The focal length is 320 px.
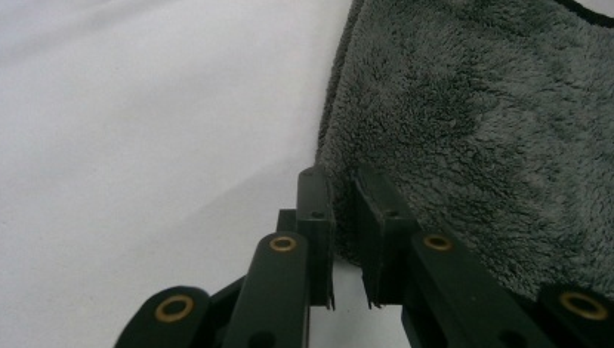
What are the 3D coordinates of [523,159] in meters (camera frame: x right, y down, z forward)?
(0.075, -0.005, 0.111)

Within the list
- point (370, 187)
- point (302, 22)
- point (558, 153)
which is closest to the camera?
point (370, 187)

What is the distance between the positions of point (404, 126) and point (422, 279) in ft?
0.23

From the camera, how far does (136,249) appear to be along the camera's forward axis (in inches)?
4.33

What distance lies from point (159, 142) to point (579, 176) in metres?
0.15

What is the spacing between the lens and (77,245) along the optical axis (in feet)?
0.36

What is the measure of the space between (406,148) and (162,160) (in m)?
0.09

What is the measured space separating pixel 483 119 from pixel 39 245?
16.3cm

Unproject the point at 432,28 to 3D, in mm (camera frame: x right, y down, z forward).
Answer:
(57, -66, 146)

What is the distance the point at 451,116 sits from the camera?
0.398 ft

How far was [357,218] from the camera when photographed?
0.310ft

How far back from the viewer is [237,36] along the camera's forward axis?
0.15 meters

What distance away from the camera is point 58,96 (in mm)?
131

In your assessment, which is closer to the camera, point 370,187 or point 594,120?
point 370,187

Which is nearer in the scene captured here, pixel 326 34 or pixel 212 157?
pixel 212 157

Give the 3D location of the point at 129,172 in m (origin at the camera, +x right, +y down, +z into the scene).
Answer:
(-0.067, -0.001, 0.121)

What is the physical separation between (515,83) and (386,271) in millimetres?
106

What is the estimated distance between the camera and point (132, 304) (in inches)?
4.05

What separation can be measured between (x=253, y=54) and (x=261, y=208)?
0.249 ft

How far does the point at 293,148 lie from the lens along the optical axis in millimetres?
133

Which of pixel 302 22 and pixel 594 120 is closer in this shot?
pixel 594 120

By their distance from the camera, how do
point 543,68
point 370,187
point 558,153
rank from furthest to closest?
point 543,68, point 558,153, point 370,187

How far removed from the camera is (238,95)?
0.14m
